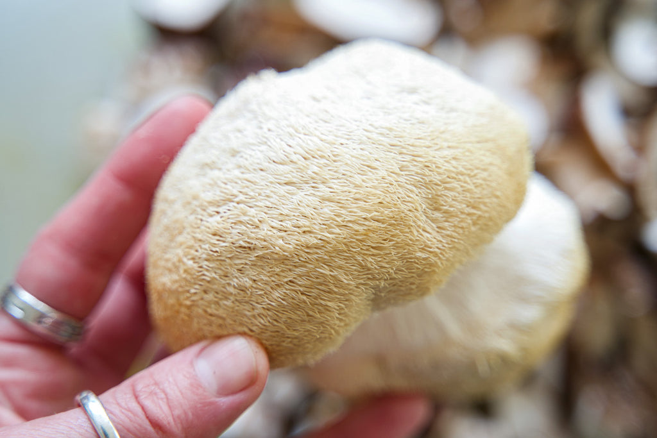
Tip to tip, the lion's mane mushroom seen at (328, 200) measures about 0.090 meters.
